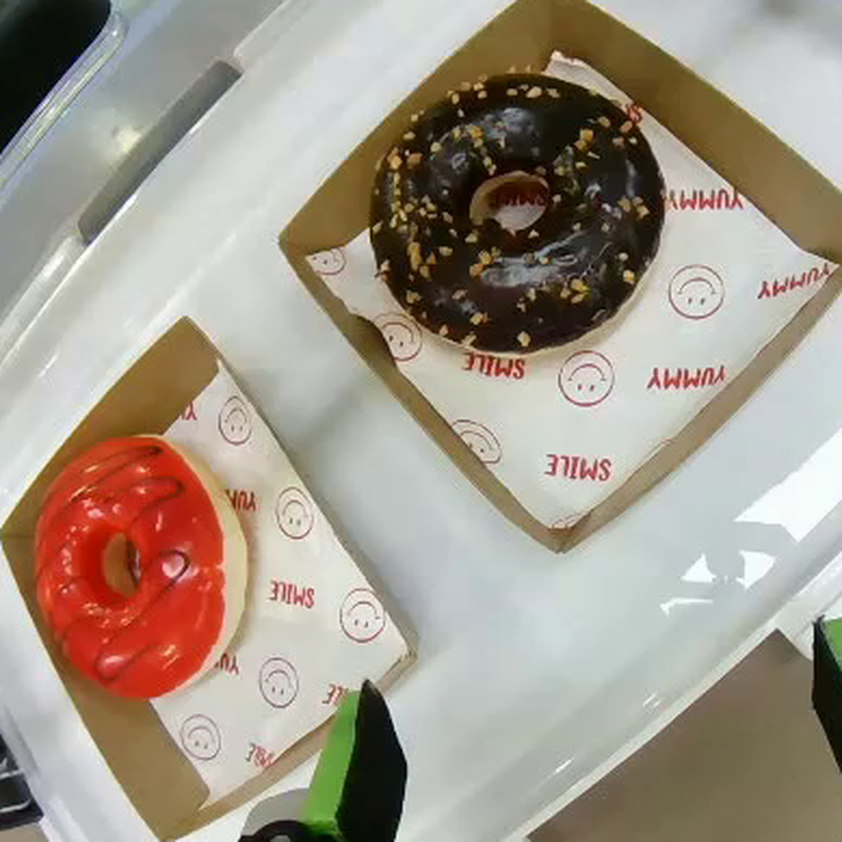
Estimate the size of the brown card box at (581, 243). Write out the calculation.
Actual size ≈ 13.8 cm
Opposite edges: (411, 414), (726, 98)
Size in the image = √((726 − 411)² + (414 − 98)²) = 446 px
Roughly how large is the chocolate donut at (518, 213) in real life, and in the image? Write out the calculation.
Actual size ≈ 9.0 cm
Opposite edges: (371, 213), (663, 213)
Size in the image = 663 − 371 = 292 px
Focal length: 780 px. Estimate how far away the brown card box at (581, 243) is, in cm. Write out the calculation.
Depth = focal length × actual size ÷ size in the image = 780 × 13.8 ÷ 446 = 24.1 cm
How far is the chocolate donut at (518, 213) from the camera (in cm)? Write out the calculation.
Depth = focal length × actual size ÷ size in the image = 780 × 9.0 ÷ 292 = 24.0 cm
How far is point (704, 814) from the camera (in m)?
0.225
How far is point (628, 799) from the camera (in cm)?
23.1
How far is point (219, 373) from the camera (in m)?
0.261
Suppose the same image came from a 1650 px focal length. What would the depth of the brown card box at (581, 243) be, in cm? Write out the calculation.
Depth = focal length × actual size ÷ size in the image = 1650 × 13.8 ÷ 446 = 51.1 cm
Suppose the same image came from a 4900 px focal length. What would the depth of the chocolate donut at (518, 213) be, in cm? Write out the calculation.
Depth = focal length × actual size ÷ size in the image = 4900 × 9.0 ÷ 292 = 151.0 cm
